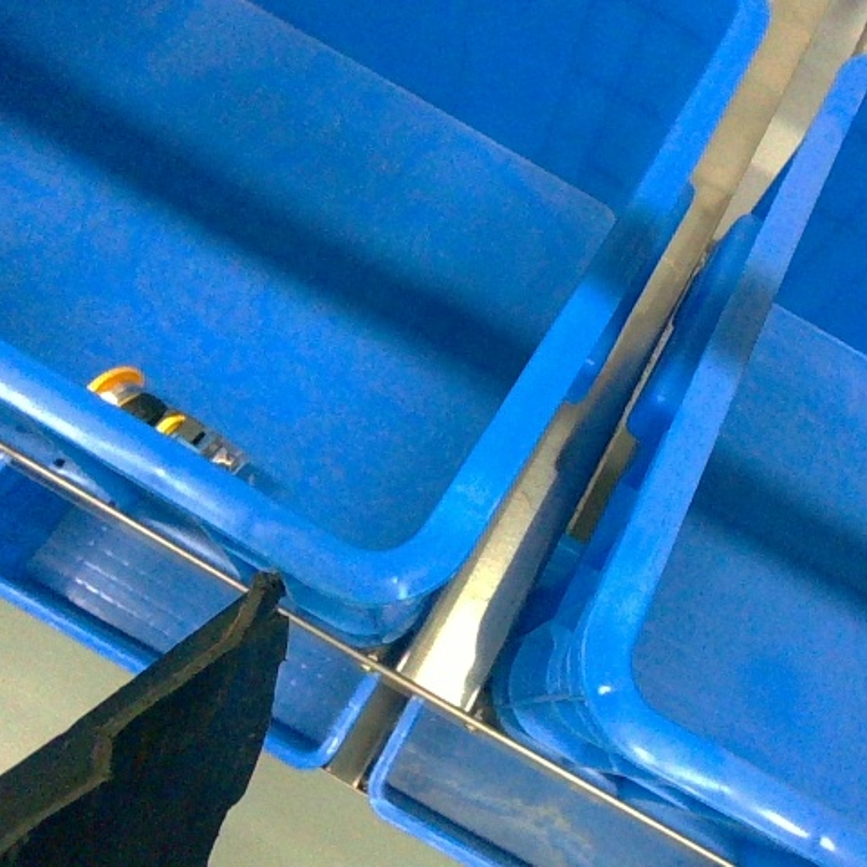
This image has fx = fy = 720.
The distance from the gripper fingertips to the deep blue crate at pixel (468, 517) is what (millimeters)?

The deep blue crate at pixel (468, 517) is 100 millimetres away.

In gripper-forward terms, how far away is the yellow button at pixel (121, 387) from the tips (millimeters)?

233 millimetres in the pointing direction.

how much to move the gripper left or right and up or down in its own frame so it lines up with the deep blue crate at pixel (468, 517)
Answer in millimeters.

The sideways and vertical offset from the gripper's axis to the deep blue crate at pixel (468, 517) is 23 millimetres left and 45 millimetres down.

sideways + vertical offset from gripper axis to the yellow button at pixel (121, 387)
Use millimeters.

The alignment correction needed for the yellow button at pixel (121, 387) in the gripper's own frame is 201 millimetres left and 75 millimetres down.

